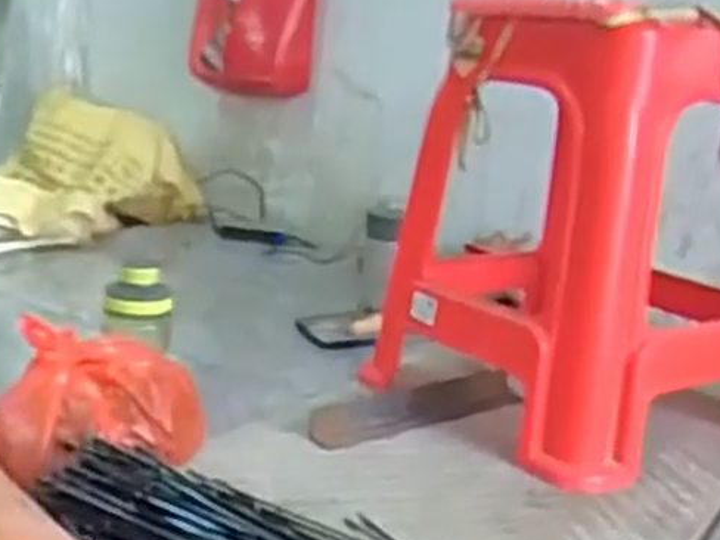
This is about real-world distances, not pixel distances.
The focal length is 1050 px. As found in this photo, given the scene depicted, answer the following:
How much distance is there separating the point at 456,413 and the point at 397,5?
44.53 inches

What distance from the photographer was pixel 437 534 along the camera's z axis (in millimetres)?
1017

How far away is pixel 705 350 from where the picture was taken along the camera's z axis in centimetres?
124.4

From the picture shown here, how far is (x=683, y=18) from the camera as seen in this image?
120.0 cm

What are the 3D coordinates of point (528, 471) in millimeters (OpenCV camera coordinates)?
(188, 224, 1176)

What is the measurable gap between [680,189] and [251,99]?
939mm

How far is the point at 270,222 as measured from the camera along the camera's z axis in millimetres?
2421

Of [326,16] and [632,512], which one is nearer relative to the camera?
[632,512]

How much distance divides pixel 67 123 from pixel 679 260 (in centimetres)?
138.8

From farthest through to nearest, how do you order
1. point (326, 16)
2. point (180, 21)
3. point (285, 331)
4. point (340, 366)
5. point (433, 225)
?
point (180, 21) → point (326, 16) → point (285, 331) → point (340, 366) → point (433, 225)

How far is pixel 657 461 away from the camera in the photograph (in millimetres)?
1231

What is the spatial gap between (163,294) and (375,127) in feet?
4.24

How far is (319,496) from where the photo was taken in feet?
3.50

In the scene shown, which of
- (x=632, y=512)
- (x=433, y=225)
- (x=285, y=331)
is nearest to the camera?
(x=632, y=512)

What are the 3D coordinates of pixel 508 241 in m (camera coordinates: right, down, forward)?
(0.293, -0.057, 2.087)

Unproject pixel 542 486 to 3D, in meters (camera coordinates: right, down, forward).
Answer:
(0.193, 0.229, 1.117)

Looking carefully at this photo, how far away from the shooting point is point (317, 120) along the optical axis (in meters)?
2.40

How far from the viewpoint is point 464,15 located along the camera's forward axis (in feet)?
4.36

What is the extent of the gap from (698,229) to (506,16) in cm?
80.7

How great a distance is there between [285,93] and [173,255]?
439mm

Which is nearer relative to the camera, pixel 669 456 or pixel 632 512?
pixel 632 512

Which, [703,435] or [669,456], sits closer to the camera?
[669,456]

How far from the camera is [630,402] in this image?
1.17 m
